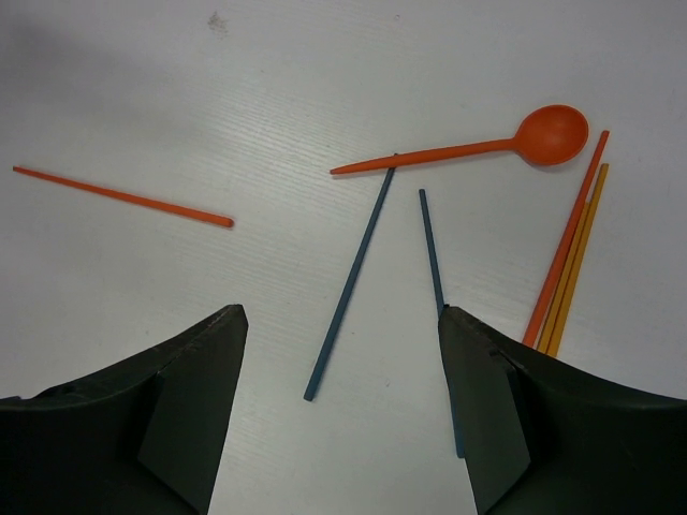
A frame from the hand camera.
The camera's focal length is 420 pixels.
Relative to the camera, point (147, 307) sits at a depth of 31.6 cm.
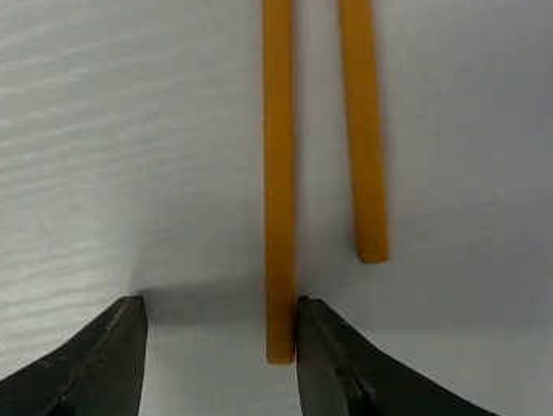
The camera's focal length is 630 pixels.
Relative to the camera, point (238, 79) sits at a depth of 12.9 cm.
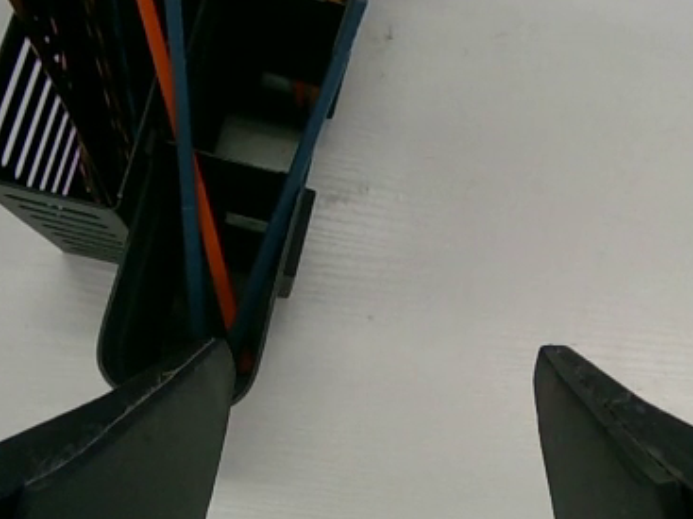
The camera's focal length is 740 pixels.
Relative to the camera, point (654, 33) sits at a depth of 39.5 cm.
